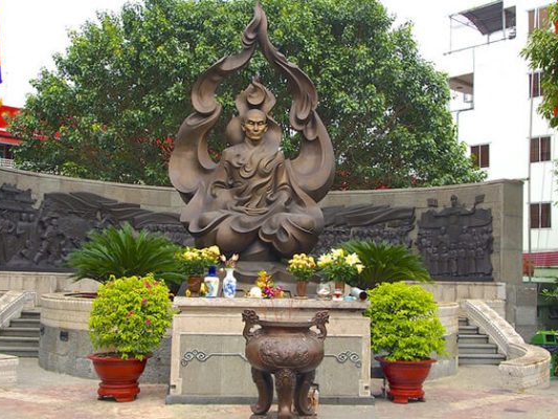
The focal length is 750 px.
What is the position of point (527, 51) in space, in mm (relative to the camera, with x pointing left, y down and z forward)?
(-4201, -2668, 12574)

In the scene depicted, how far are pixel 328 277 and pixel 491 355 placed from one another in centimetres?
485

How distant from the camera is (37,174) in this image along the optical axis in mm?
16338

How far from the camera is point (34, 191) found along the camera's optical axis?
1628cm

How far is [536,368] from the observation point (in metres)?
10.2

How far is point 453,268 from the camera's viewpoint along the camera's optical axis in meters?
16.3

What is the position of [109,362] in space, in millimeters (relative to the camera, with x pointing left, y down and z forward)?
(1915, 1732, 8435)

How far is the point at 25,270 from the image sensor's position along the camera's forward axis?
612 inches

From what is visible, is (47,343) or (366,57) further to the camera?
(366,57)

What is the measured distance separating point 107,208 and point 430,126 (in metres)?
9.38

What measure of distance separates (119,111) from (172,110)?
203 cm

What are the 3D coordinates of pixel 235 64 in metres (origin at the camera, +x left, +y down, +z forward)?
(0.69, -2.26, 11.63)

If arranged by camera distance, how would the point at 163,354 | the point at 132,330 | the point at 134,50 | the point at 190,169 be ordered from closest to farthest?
the point at 132,330, the point at 163,354, the point at 190,169, the point at 134,50

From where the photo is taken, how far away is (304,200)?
1146 cm

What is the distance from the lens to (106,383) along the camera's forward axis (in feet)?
28.1

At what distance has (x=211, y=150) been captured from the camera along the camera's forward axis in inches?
825

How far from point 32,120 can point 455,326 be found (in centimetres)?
1457

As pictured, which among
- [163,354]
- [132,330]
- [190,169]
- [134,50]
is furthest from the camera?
[134,50]

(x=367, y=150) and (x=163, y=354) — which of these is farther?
(x=367, y=150)

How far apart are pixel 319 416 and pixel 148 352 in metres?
2.19

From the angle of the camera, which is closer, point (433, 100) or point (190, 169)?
point (190, 169)

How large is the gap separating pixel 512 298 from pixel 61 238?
9.74 metres

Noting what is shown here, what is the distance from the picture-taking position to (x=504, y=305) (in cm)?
1547
